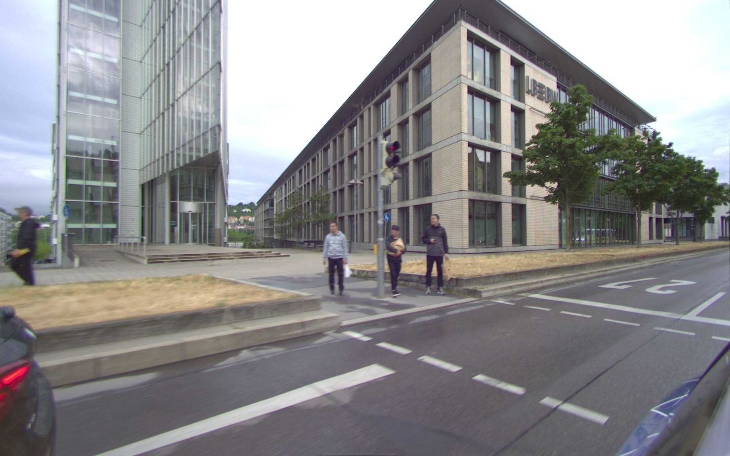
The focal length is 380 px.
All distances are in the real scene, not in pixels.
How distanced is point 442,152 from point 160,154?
23.9 m

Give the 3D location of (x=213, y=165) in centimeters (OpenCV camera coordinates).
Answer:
(-1304, -499, 3343)

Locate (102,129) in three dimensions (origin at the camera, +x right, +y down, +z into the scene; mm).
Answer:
(-27130, -9576, 39778)

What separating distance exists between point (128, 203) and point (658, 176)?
4843 centimetres

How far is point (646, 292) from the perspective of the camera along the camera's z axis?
30.7 feet

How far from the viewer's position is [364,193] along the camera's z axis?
41.9 m

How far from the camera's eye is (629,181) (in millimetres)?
31146

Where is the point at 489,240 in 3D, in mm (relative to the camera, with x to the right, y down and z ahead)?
(10213, 1300, 29918)

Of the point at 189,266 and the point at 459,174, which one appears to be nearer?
the point at 189,266

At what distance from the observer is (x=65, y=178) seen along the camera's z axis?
3195cm

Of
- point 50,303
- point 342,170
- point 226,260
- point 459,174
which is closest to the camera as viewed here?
point 50,303

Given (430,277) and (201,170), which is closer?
(430,277)

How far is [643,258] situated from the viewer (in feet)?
59.1

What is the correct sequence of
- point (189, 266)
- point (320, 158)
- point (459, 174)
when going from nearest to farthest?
point (189, 266) → point (459, 174) → point (320, 158)

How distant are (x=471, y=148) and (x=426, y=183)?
20.7 ft

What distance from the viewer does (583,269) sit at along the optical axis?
42.6ft

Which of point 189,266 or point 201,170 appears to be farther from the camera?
point 201,170

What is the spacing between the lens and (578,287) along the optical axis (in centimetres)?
1020

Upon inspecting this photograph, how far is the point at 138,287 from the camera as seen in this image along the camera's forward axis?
23.3ft

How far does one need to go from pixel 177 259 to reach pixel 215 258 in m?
1.85

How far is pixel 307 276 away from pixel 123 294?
18.8 ft

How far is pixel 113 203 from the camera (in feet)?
120

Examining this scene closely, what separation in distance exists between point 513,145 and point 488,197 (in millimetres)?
5324
